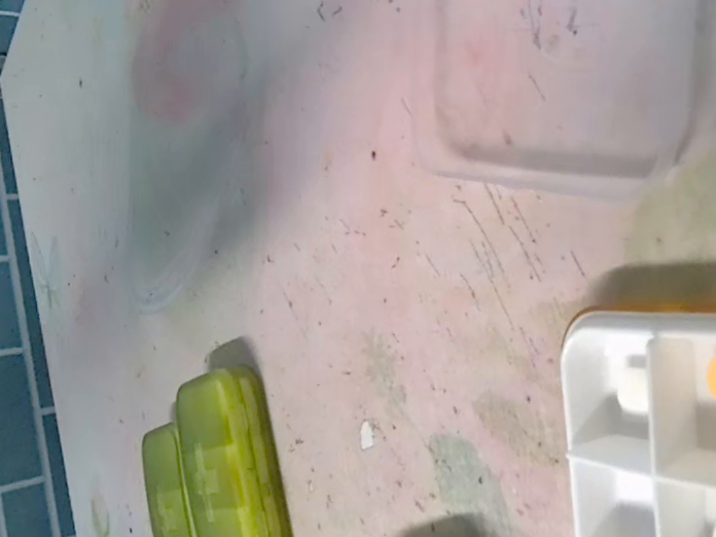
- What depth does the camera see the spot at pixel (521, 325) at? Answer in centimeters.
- About 21.0cm from the camera.
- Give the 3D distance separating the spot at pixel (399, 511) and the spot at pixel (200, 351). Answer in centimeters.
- Just about 19.8cm.
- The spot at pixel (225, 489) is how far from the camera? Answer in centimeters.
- I'd say 37.0cm.
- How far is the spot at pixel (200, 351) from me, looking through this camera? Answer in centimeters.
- Looks like 44.4cm.
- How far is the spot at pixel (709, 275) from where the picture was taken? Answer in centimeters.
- The spot at pixel (709, 275) sits about 15.2cm away.
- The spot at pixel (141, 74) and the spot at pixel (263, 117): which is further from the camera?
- I'd go with the spot at pixel (141, 74).
